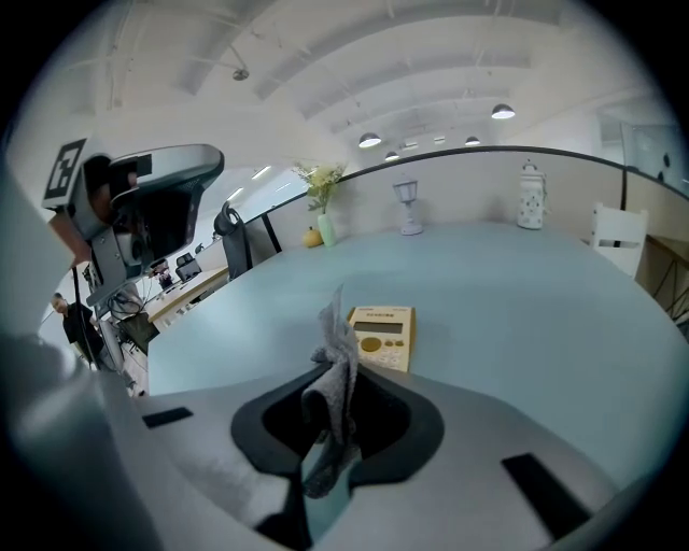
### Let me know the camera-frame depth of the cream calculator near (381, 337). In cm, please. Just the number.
15.4

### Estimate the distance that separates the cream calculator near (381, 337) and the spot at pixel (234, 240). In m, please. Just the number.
1.058

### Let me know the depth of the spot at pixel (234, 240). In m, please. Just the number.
0.868

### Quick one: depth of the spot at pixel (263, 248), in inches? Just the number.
39.0

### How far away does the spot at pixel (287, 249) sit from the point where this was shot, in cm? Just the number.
87.5

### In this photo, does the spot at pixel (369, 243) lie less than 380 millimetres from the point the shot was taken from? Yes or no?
No

